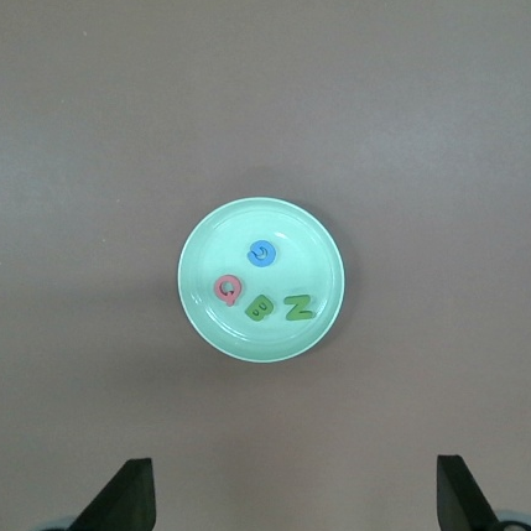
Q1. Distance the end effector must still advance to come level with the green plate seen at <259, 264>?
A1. 429 mm

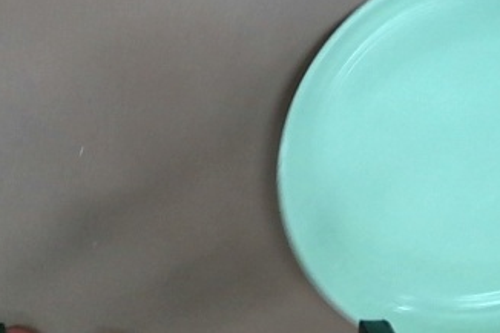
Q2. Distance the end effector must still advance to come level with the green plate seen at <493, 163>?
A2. 135 mm

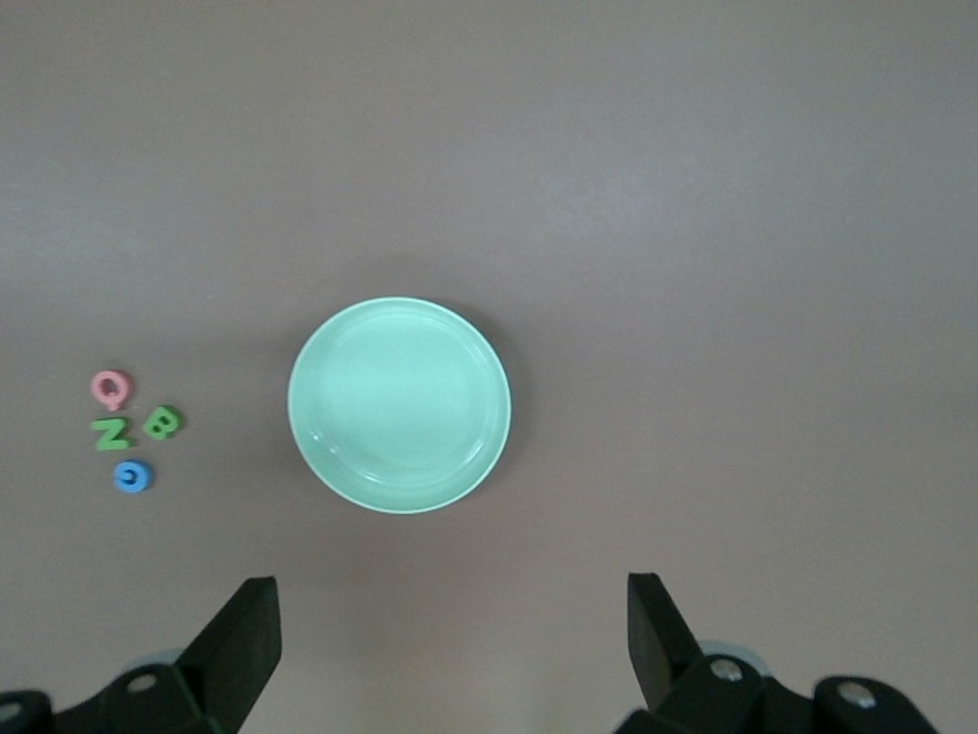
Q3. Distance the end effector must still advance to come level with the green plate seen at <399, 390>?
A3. 384 mm

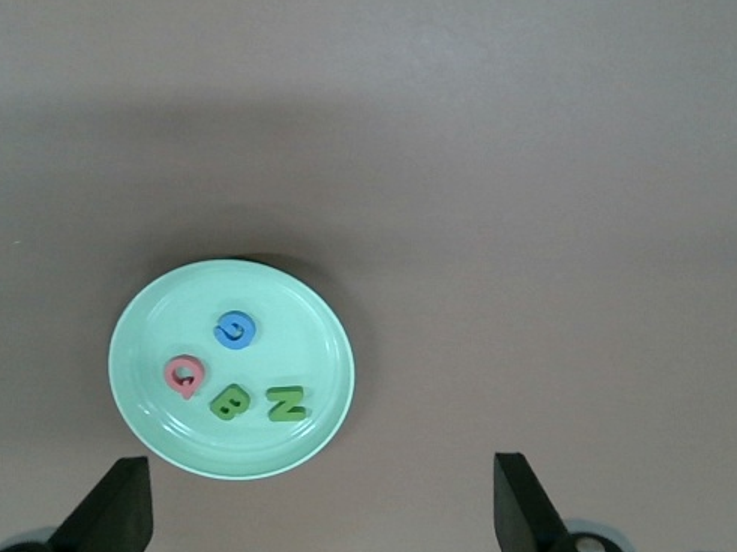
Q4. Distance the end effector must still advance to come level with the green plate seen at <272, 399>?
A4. 322 mm

